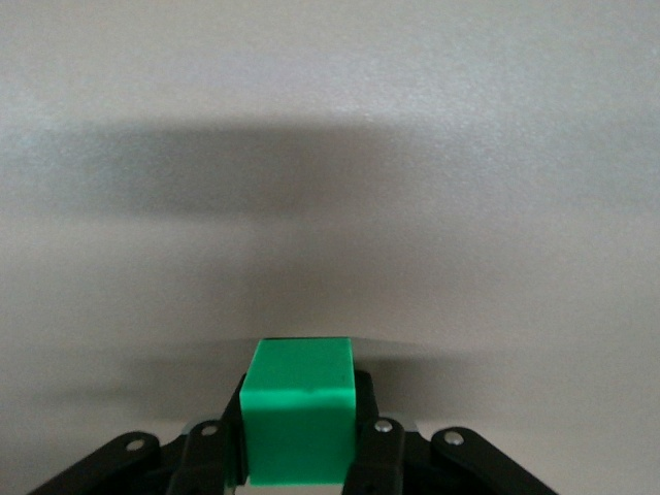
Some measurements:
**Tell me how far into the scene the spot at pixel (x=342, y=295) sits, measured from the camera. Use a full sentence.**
The image puts the spot at pixel (x=342, y=295) at a depth of 0.145m.

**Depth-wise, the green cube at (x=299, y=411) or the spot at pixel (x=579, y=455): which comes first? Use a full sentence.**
Between the spot at pixel (x=579, y=455) and the green cube at (x=299, y=411), the nearer to the camera turns out to be the green cube at (x=299, y=411).

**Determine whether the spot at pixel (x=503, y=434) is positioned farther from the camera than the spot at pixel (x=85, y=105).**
yes

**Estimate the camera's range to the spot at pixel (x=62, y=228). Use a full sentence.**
The z-distance from the camera to the spot at pixel (x=62, y=228) is 0.141m.

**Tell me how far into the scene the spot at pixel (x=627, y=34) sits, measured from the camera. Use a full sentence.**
The spot at pixel (x=627, y=34) is at a depth of 0.119m.

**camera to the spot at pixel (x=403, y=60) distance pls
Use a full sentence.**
In camera coordinates, the spot at pixel (x=403, y=60) has a depth of 0.124m.

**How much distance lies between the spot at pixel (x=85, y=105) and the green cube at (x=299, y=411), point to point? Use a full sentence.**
Between the spot at pixel (x=85, y=105) and the green cube at (x=299, y=411), the distance is 0.121m.

